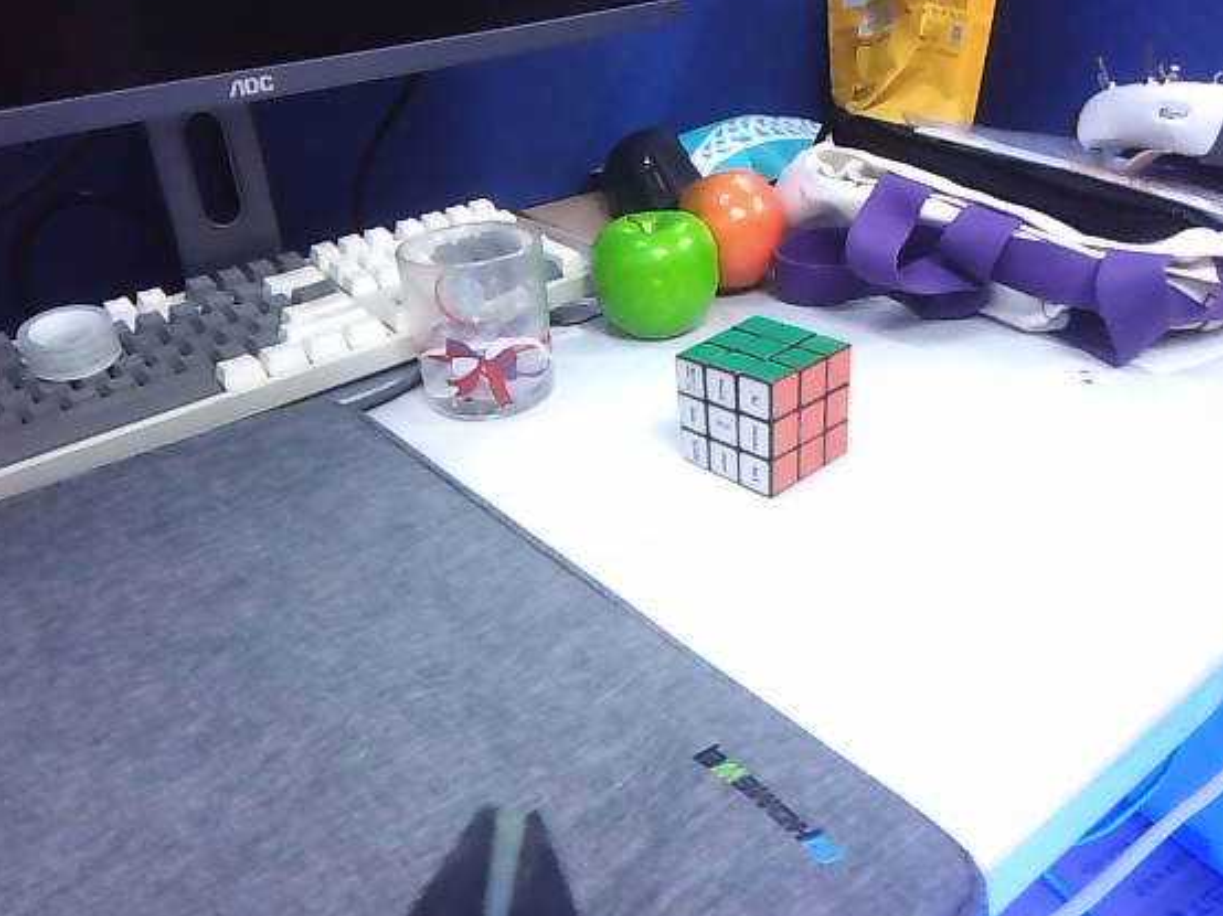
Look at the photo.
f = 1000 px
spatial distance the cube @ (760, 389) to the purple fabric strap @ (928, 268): 20 centimetres.
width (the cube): 8 centimetres.
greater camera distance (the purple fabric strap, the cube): The purple fabric strap.
